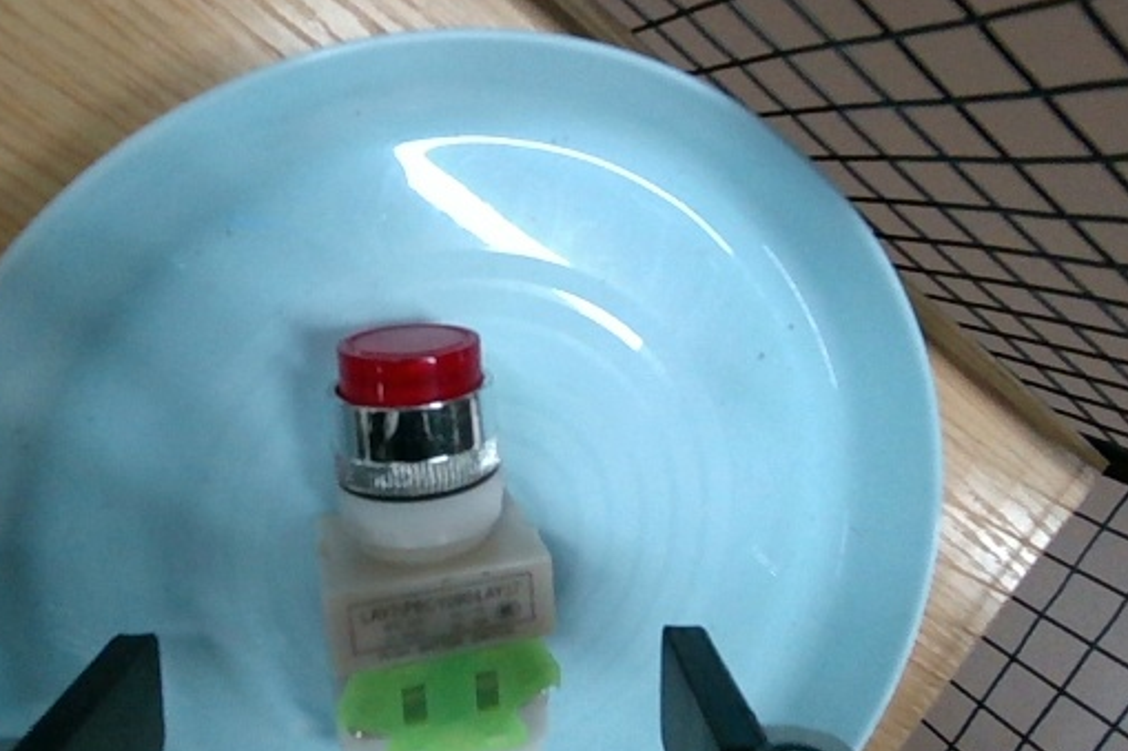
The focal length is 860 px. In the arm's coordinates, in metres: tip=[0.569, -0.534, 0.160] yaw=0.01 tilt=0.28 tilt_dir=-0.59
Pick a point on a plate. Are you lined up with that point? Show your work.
Plate: at (712, 373)
Going straight down, the gripper lands at: (416, 651)
Gap right in the image ≈ 0.061 m
Gap up in the image ≈ 0.048 m
Image right, in the arm's axes = (cos(yaw), sin(yaw)) = (cos(0.01), sin(0.01)) = (1.000, 0.010)
Image up, in the arm's axes = (-sin(yaw), cos(yaw)) = (-0.010, 1.000)
Move = gap right × image right + gap up × image up = 0.061 × (1.000, 0.010) + 0.048 × (-0.010, 1.000) = (0.061, 0.049) m
Target = tip + move = (0.569, -0.534) + (0.061, 0.049) = (0.630, -0.485) m
Distance to move = √(0.061² + 0.049²) = 0.078 m
Lined up (within 0.02 m)? 0.078 ≥ 0.02, so no
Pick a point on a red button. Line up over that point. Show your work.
Red button: at (397, 366)
Going straight down, the gripper lands at: (416, 651)
Gap right in the image ≈ -0.004 m
Gap up in the image ≈ 0.062 m
Image right, in the arm's axes = (cos(yaw), sin(yaw)) = (cos(0.01), sin(0.01)) = (1.000, 0.010)
Image up, in the arm's axes = (-sin(yaw), cos(yaw)) = (-0.010, 1.000)
Move = gap right × image right + gap up × image up = -0.004 × (1.000, 0.010) + 0.062 × (-0.010, 1.000) = (-0.005, 0.062) m
Target = tip + move = (0.569, -0.534) + (-0.005, 0.062) = (0.564, -0.472) m
Distance to move = √((-0.005)² + 0.062²) = 0.062 m
Already lined up (within 0.02 m)? 0.062 ≥ 0.02, so no
